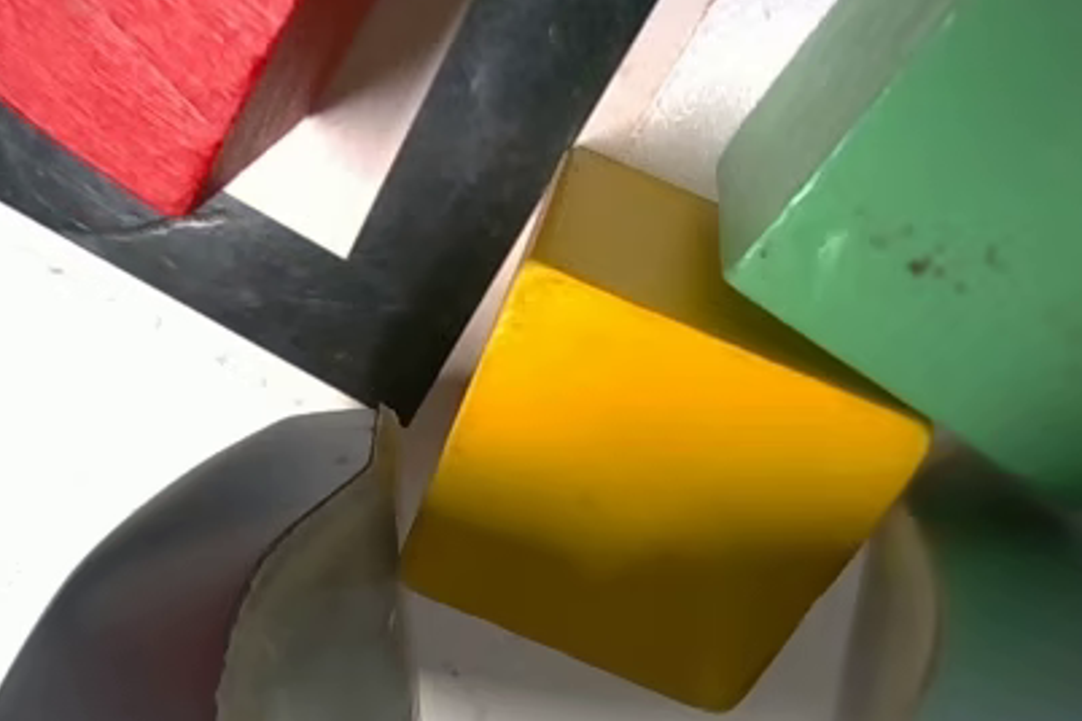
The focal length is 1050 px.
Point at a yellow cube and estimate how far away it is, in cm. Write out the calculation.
Location: (668, 474)
Edges: (482, 361), (869, 530)
Span in pixels = sqrt((869 - 482)^2 + (530 - 361)^2) = 422 px
Physical span: about 3.7 cm
Depth = focal length * physical span / span in pixels = 1050 * 3.7 / 422 = 9.2 cm
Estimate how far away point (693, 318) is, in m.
0.088
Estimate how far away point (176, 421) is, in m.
0.161
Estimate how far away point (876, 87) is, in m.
0.075
